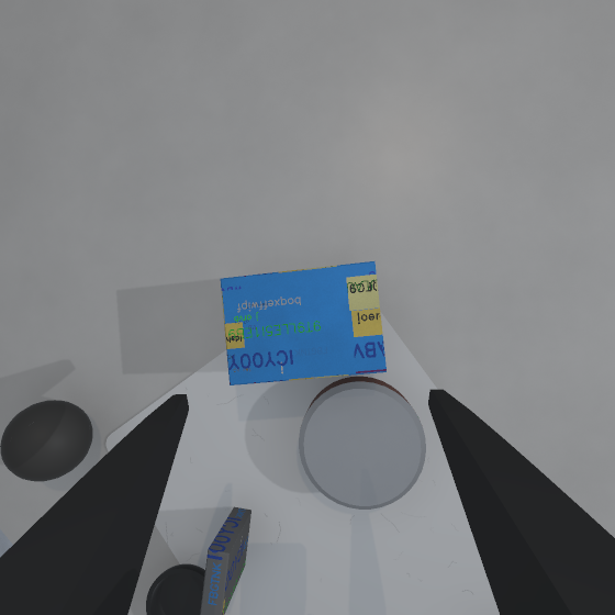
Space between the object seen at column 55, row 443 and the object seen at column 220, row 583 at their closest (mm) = 115
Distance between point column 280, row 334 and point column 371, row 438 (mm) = 96
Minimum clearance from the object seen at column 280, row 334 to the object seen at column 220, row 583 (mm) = 105
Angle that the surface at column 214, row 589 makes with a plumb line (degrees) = 90
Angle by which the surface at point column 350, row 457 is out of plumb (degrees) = 90
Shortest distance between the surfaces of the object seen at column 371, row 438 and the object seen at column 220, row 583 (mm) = 60
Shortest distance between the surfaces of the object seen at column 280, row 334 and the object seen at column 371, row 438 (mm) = 10
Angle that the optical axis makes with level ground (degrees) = 84
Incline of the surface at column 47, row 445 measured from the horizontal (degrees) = 38
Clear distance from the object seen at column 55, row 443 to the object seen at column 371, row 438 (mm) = 157
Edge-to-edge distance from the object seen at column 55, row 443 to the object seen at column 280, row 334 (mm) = 129
